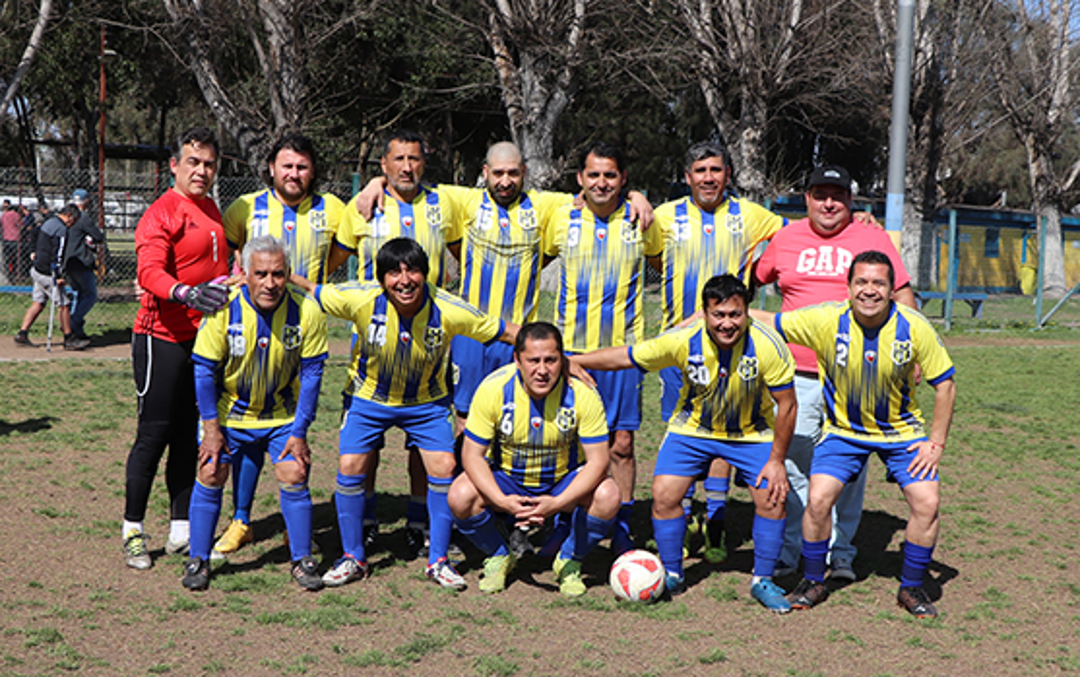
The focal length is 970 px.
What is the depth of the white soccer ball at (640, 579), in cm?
487.1
